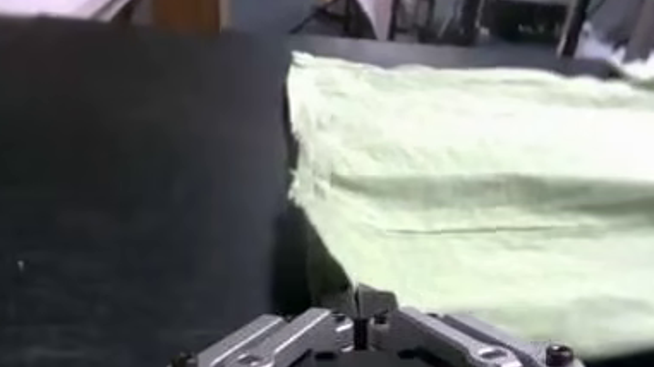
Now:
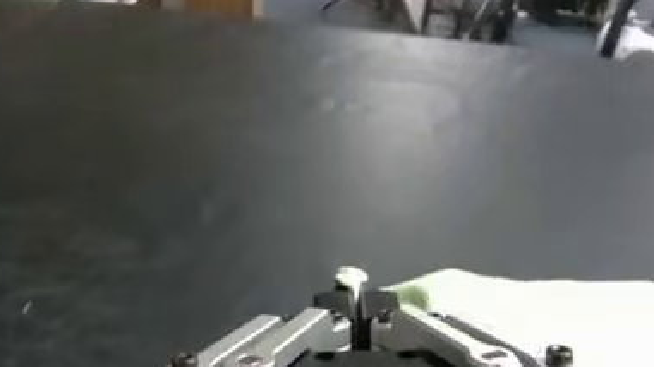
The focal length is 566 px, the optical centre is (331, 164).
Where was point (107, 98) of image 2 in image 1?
[86, 103]
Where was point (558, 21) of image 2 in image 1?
[519, 37]
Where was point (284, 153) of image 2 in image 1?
[254, 144]
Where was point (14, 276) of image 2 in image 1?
[11, 250]
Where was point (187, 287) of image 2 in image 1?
[170, 254]
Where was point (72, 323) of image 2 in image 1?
[68, 285]
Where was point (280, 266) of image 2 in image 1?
[253, 235]
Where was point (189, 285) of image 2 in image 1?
[172, 252]
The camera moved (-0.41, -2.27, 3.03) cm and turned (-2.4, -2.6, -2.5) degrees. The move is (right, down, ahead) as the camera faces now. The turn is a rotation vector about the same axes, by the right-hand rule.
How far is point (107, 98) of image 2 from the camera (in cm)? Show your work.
Same point in image 1: (86, 103)
Lens distortion: small
Corrected for the turn = (86, 103) rotated by (2.4, 2.6, 2.5) degrees = (118, 70)
Shift in y = 70 - 98 = -28 px
Pixels from centre = 70 - 164 = -94 px
Depth = (focal length * move down - pixels from centre * move ahead) / shift = (566 * (-2.27) - (-94) * 3.03) / (-28) = (-1284.82 - (-284.82)) / (-28) = -1000 / (-28) = 35.7 cm
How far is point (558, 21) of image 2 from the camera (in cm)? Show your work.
Same point in image 1: (519, 37)
Lens distortion: small
Corrected for the turn = (519, 37) rotated by (2.4, 2.6, 2.5) degrees = (556, 19)
Shift in x = 556 - 558 = -2 px, too small to triangulate
Depth by eye ≈ 364.8 cm
